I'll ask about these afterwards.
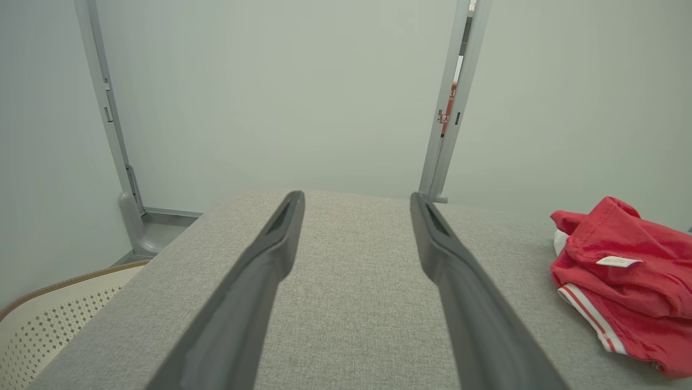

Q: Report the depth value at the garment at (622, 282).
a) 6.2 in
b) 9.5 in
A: b
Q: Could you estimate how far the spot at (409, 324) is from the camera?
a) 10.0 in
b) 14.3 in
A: a
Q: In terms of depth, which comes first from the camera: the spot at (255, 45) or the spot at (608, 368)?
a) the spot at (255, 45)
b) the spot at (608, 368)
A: b
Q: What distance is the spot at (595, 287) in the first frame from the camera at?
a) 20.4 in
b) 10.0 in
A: b
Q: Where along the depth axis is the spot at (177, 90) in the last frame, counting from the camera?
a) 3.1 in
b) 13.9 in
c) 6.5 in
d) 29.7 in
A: d
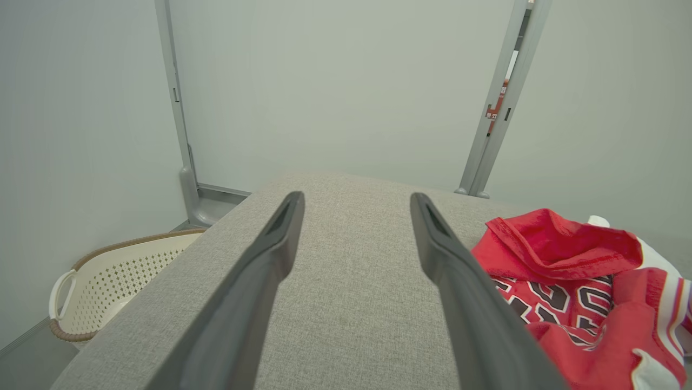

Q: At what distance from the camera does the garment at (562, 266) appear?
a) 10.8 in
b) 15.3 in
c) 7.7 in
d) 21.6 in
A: a
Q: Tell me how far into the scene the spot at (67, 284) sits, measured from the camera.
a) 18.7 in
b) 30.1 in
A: a
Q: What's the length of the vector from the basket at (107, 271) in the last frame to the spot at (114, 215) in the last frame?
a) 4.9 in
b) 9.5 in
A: a
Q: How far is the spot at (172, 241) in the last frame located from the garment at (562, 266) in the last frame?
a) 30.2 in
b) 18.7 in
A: a
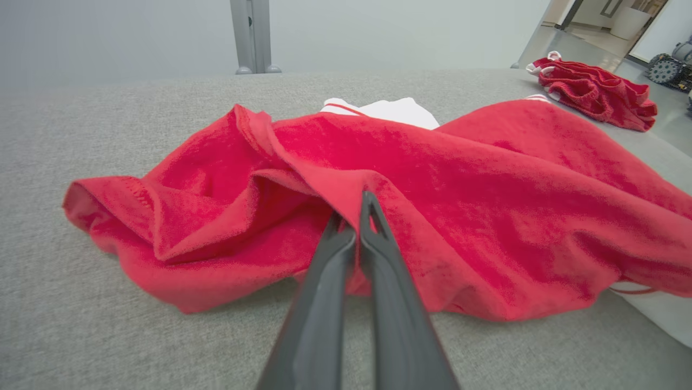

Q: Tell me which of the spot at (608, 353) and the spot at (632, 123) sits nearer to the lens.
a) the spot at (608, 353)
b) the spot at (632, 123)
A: a
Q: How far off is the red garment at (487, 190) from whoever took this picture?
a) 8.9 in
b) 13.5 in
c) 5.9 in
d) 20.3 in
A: c
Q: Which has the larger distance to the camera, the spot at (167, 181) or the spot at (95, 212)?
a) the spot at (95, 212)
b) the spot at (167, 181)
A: b
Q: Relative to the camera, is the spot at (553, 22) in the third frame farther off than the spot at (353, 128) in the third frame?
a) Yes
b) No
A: a
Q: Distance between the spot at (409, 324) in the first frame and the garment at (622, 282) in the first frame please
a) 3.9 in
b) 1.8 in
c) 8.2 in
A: c
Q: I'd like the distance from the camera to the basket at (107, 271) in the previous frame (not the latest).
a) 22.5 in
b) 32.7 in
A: a
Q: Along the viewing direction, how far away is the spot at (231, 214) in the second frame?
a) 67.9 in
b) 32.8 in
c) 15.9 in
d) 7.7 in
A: c
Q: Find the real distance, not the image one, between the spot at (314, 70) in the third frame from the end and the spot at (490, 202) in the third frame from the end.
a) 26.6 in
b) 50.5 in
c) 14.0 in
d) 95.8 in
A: a
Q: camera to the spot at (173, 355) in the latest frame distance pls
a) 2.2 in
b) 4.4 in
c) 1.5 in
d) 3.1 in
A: b
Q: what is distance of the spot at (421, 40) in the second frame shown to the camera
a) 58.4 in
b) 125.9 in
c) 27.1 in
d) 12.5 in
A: c
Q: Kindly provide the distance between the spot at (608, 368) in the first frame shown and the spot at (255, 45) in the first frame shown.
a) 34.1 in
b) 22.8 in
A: a
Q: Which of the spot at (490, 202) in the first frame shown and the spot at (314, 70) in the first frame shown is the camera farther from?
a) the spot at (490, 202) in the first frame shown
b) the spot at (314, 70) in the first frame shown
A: a
